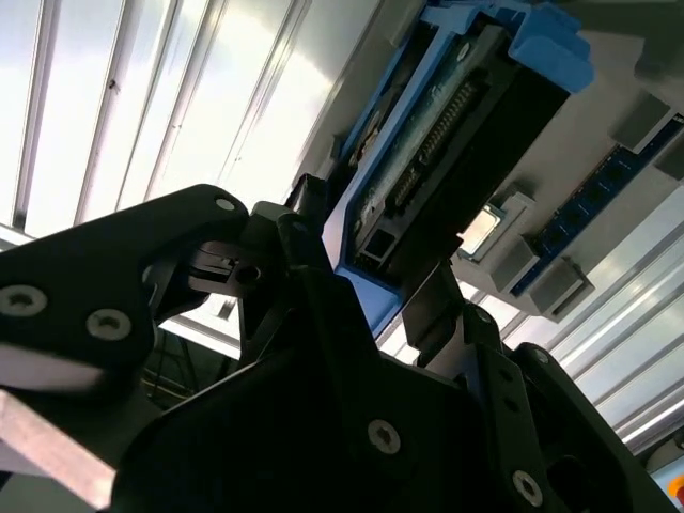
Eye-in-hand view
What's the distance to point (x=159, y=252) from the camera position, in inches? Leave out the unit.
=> 3.2
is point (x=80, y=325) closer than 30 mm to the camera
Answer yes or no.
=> no
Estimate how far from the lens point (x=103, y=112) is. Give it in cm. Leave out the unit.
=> 25.9
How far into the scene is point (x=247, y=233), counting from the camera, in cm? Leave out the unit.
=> 10.5
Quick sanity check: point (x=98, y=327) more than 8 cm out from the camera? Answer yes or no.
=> no
